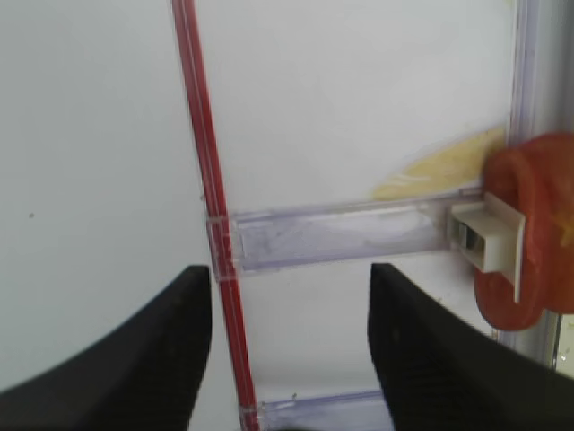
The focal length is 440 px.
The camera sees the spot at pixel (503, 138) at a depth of 24 centimetres.
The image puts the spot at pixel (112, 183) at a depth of 24 centimetres.
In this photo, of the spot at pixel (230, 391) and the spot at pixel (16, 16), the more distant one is the spot at pixel (230, 391).
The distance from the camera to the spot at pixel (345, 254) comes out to 26 centimetres.
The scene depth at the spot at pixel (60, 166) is 23 centimetres.
